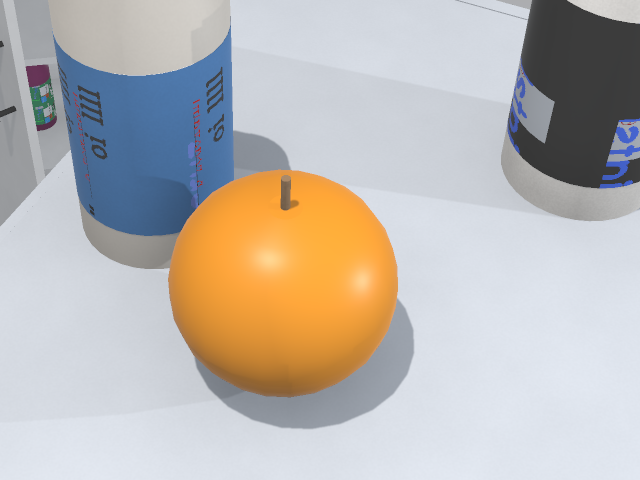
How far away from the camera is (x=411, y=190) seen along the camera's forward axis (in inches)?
15.39

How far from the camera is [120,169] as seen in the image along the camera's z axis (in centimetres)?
33.2

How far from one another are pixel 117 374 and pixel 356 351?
74mm

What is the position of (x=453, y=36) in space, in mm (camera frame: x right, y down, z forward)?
(52, -79, 453)

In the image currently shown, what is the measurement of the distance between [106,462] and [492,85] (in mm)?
207

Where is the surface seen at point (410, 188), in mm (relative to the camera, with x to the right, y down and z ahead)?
(31, -17, 392)

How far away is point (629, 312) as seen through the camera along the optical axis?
35.7 centimetres

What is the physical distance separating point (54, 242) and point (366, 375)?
0.110 metres

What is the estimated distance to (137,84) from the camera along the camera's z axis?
30.9cm

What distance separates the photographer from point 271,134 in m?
0.408

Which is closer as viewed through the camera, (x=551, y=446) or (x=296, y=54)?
(x=551, y=446)

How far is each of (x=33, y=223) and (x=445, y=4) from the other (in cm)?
19.3

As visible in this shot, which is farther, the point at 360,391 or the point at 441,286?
the point at 441,286

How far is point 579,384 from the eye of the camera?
33.7 centimetres

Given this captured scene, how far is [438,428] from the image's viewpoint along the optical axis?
1.063 ft

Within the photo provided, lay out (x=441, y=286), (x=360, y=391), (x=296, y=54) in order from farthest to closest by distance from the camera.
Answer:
(x=296, y=54)
(x=441, y=286)
(x=360, y=391)

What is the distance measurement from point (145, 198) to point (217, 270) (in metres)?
0.055

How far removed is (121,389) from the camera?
32.9 cm

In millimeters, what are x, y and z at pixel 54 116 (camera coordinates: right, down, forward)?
(-515, -240, 2250)

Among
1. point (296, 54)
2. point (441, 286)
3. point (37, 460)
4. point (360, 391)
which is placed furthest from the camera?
point (296, 54)

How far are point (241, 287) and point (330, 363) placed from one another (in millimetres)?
31

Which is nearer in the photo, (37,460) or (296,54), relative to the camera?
(37,460)

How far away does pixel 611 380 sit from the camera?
33.8cm
